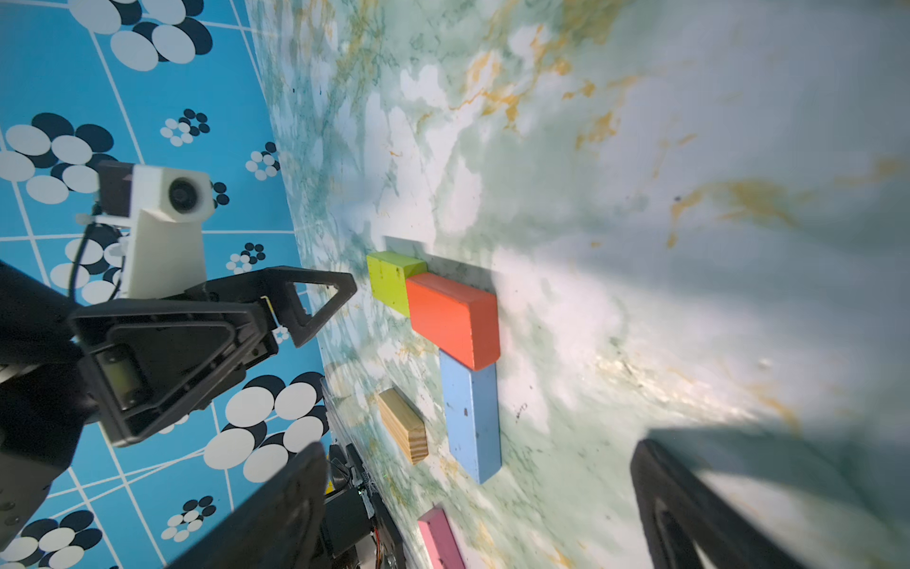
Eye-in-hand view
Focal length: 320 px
To reach the round dark lens at (x=176, y=197), the hand has to go left.
In camera coordinates, the round dark lens at (x=176, y=197) has a depth of 20.6cm.
To line the gripper up with the round dark lens at (x=176, y=197) in its own frame, it must move 4.0cm up.
